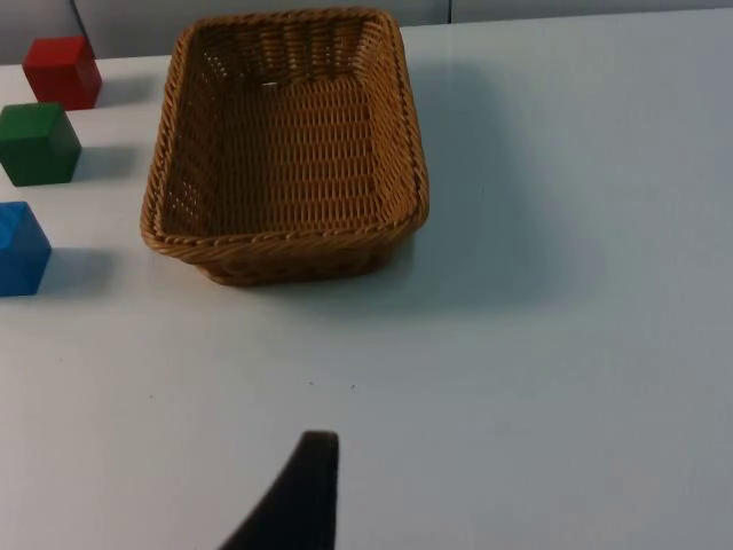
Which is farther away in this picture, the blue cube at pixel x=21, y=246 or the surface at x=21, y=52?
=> The surface at x=21, y=52.
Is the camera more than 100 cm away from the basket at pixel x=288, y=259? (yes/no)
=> No.
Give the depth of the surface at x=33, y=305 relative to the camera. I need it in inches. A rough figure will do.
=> Around 20 in.
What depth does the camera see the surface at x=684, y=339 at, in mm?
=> Around 462 mm.
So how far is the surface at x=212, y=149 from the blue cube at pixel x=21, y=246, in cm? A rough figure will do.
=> Around 17 cm.
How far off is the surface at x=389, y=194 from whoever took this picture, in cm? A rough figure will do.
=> Around 53 cm.
